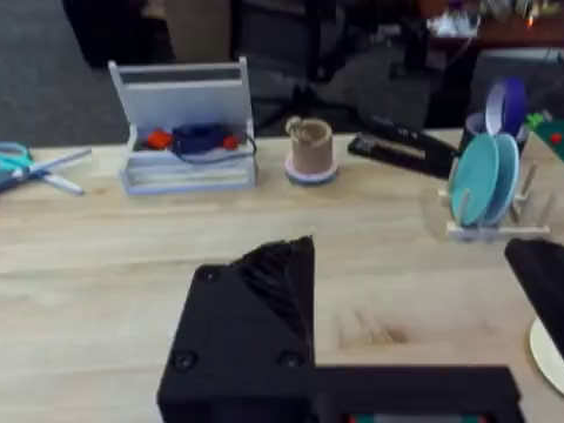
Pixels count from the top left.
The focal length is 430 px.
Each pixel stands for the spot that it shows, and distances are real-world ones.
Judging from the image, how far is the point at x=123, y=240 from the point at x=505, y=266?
~47.2 cm
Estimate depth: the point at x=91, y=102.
Depth: 278.4 cm.
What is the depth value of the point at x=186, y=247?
Looks like 54.4 cm.
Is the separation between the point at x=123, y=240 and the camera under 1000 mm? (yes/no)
yes
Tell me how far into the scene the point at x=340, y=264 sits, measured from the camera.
Roughly 50.9 cm.
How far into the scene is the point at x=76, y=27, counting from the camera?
It's 300.4 cm away.
